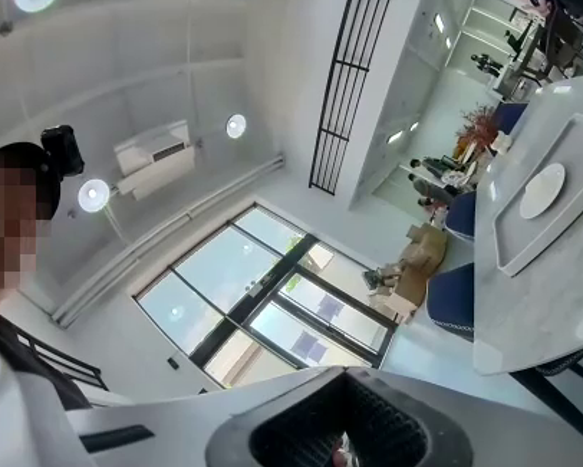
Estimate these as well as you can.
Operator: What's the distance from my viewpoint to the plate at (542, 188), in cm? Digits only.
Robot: 30
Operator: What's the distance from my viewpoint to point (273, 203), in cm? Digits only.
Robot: 519
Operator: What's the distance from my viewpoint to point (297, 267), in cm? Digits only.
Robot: 439
